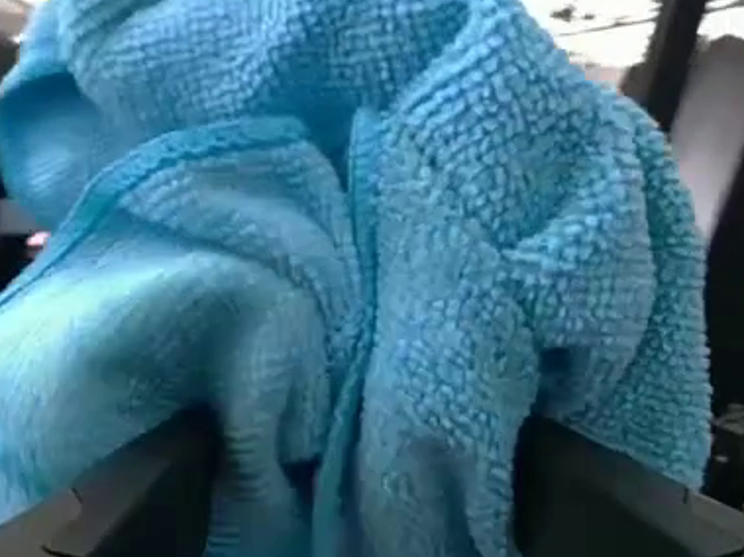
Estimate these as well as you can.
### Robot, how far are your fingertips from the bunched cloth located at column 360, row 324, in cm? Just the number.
2.6

